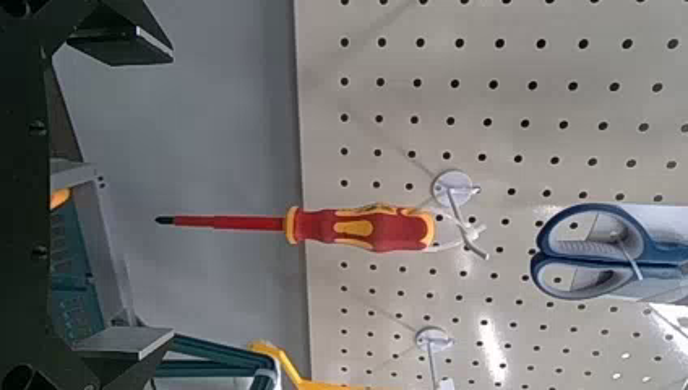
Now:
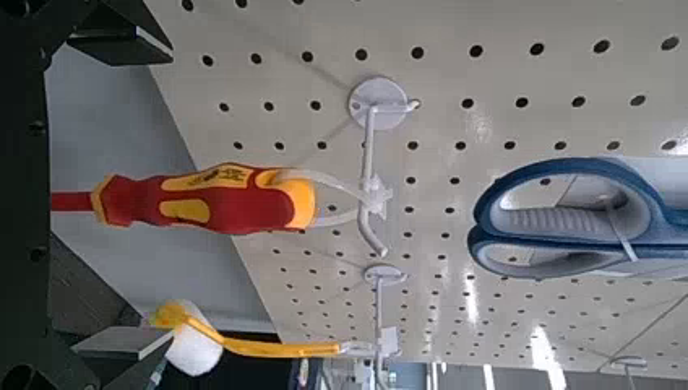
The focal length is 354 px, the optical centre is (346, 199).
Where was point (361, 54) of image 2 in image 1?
[446, 155]
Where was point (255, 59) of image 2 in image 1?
[377, 153]
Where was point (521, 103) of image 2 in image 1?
[546, 193]
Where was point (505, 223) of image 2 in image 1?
[557, 247]
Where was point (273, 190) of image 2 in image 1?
[414, 217]
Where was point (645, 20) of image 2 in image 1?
[614, 149]
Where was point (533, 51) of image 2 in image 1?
[552, 161]
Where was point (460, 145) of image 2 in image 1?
[504, 221]
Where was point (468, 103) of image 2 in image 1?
[511, 191]
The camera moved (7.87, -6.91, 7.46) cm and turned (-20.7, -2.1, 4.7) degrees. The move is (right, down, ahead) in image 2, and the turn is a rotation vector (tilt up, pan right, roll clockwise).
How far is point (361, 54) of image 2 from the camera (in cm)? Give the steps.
In image 1: (446, 155)
Lens distortion: small
Corrected for the turn = (446, 155) rotated by (20.7, 2.1, -4.7) degrees = (464, 1)
Disparity in x = 464 - 361 = 103 px
Pixels from centre = 464 - 346 = 118 px
Depth = (focal length · move right - pixels from centre · move ahead) / disparity = (354 · 7.87 - 118 · 7.46) / 103 = (2785.98 - 880.28) / 103 = 1905.7 / 103 = 18.5 cm
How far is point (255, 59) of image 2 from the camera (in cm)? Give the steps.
In image 1: (377, 153)
Lens distortion: small
Corrected for the turn = (377, 153) rotated by (20.7, 2.1, -4.7) degrees = (385, 6)
Disparity in x = 385 - 255 = 130 px
Pixels from centre = 385 - 346 = 39 px
Depth = (focal length · move right - pixels from centre · move ahead) / disparity = (354 · 7.87 - 39 · 7.46) / 130 = (2785.98 - 290.94) / 130 = 2495.04 / 130 = 19.2 cm
